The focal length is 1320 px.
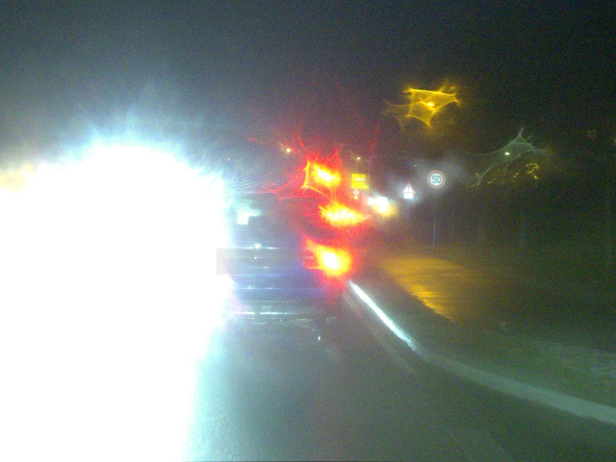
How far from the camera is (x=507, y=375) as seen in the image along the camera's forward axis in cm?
1176

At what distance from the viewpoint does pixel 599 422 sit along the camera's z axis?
31.1ft

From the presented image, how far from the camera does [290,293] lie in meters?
13.0

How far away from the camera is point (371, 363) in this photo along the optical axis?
13.1 m

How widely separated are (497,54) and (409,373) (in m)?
31.5

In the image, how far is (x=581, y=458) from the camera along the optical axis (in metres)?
8.33

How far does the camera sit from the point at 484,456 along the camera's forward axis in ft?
27.4

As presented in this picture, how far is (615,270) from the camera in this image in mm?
29840

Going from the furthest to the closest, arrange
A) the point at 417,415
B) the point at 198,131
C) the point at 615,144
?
the point at 615,144, the point at 198,131, the point at 417,415

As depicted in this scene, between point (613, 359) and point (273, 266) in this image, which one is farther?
point (273, 266)

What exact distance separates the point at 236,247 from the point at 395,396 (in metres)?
2.79

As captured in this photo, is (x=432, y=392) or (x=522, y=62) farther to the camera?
(x=522, y=62)

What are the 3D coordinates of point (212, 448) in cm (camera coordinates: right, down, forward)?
(-60, 135, 827)

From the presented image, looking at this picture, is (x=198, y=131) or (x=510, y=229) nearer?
(x=198, y=131)

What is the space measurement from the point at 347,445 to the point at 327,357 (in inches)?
167

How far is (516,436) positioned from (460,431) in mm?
399

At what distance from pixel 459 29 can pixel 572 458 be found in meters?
37.3

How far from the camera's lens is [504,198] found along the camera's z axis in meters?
44.7

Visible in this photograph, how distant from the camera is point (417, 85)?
147 feet

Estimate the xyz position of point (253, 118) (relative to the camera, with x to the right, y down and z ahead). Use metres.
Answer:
(-0.53, -1.10, 12.90)

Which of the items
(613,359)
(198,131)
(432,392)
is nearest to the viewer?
(432,392)

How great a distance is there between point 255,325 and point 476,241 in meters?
32.4

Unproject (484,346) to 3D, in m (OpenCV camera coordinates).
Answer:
(1.79, 1.16, 13.39)
